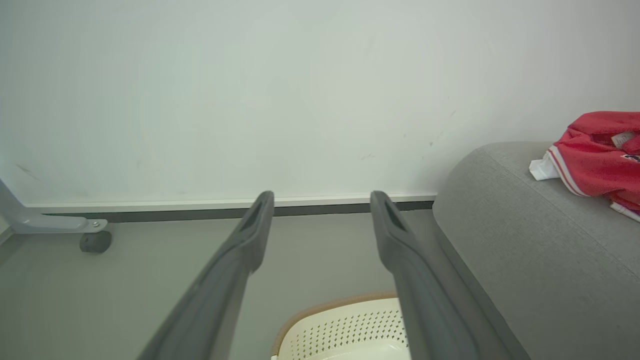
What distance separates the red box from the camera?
Can't see any red box.
Can you tell how far the black caster wheel is from the camera?
0.526 meters.
I'd like the distance from the camera to the point at (564, 329).
0.342 meters.
